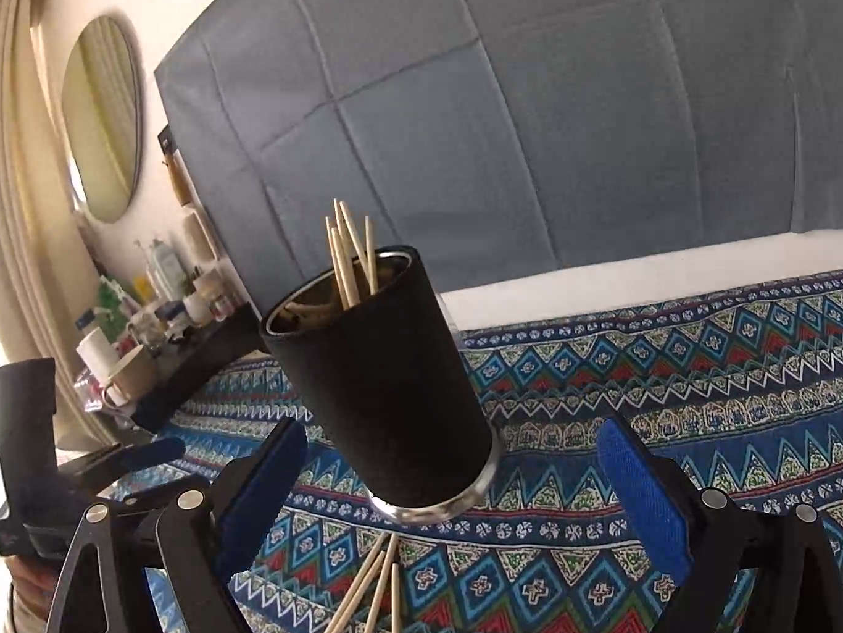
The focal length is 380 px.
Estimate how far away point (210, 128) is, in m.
0.51
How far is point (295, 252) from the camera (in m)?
0.60
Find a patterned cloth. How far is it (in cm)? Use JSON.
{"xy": [761, 427], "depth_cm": 18.9}
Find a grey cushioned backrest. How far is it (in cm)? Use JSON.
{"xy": [532, 89], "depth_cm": 36.2}
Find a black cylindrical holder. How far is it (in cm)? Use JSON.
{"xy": [377, 371], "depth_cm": 19.3}
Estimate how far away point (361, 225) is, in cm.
52.9
